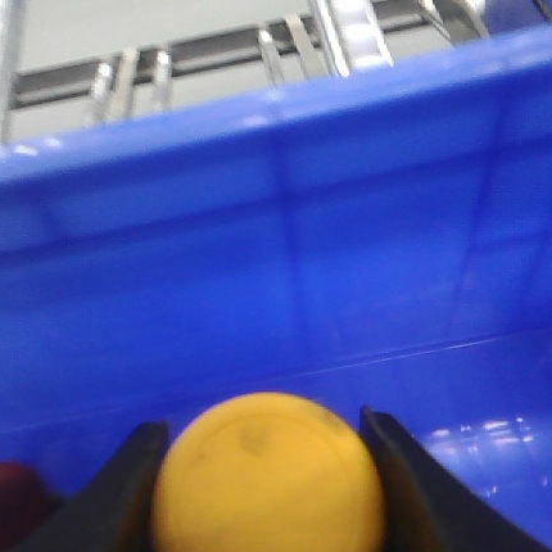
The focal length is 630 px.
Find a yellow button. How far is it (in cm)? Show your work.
Location: (268, 501)
Edge pixels: (153, 504), (381, 504)
Apparent span = 381 − 153 = 228 px
Physical span ≈ 3.6 cm
Depth = focal length × physical span / apparent span = 630 × 3.6 / 228 = 9.9 cm
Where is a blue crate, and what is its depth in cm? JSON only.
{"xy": [425, 240], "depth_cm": 22.9}
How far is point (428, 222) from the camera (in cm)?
22.1
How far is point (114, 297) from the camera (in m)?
0.229
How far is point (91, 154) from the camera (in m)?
0.180
